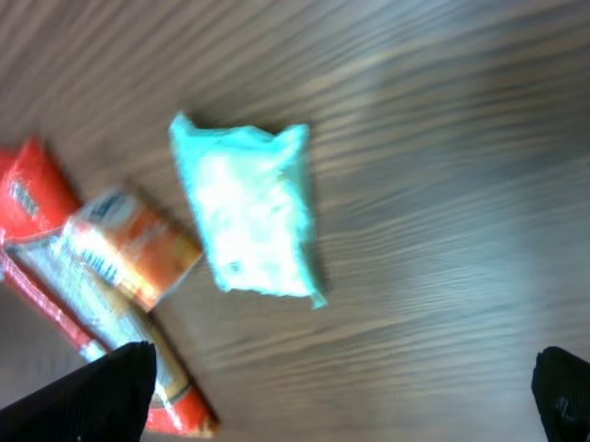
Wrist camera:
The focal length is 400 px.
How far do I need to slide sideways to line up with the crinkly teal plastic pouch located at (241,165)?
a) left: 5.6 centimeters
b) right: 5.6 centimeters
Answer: a)
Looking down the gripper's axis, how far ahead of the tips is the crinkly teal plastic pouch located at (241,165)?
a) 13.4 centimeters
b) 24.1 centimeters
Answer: a)
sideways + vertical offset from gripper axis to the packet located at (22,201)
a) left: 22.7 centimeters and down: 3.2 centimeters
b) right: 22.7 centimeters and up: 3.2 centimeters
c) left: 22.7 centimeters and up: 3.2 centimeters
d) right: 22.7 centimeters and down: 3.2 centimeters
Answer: a)
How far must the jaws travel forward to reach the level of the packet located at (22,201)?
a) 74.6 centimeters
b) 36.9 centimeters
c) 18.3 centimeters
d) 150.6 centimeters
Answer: c)
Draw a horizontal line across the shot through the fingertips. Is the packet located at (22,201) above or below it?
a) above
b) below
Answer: a)
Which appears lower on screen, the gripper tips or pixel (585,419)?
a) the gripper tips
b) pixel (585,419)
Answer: b)
